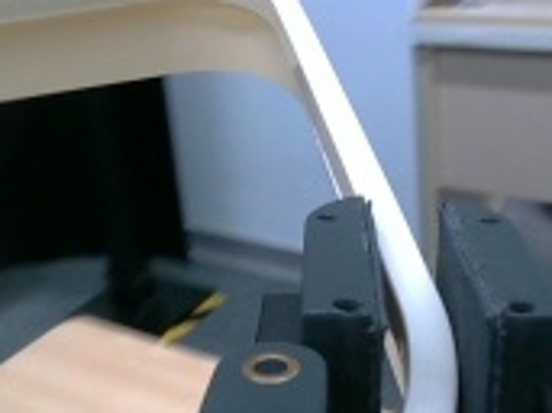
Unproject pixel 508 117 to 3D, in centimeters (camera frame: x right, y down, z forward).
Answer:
(51.1, -19.5, 149.7)

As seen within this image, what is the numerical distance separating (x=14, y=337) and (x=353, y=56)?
1.085m

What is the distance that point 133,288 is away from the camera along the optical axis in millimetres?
1905

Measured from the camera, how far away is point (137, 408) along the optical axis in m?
0.661

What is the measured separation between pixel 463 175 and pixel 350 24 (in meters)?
0.440

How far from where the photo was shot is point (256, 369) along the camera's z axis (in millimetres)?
72

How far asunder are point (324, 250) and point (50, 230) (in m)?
1.939

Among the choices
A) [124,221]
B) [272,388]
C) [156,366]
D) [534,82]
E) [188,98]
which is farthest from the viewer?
[188,98]

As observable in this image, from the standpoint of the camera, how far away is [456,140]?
159.6cm

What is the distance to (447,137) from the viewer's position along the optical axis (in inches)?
63.32

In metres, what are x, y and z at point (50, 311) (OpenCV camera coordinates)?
(-0.586, 0.276, 1.888)

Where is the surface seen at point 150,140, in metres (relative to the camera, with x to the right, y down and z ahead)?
(-0.297, -0.158, 1.719)

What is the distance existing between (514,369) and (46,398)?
68.1cm

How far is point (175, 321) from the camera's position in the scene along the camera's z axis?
72.68 inches

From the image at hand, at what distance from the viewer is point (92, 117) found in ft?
5.500

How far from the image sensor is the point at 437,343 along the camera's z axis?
9.1cm

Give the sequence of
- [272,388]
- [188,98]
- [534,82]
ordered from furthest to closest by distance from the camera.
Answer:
[188,98]
[534,82]
[272,388]

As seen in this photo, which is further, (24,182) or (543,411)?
(24,182)

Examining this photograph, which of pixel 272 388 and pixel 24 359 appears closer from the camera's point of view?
pixel 272 388

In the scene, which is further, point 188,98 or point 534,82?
point 188,98

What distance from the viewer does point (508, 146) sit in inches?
60.20

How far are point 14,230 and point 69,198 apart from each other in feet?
0.508

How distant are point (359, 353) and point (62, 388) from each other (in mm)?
676
